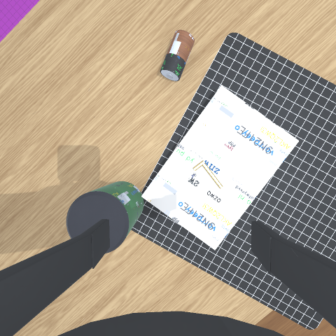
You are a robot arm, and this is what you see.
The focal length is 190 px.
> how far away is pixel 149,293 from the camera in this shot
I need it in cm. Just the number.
33
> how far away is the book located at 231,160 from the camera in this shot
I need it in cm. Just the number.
29
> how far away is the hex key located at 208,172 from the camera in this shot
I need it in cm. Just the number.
29
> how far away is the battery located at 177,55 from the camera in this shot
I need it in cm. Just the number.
28
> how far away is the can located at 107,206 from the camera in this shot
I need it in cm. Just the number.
22
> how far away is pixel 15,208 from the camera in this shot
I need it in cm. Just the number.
34
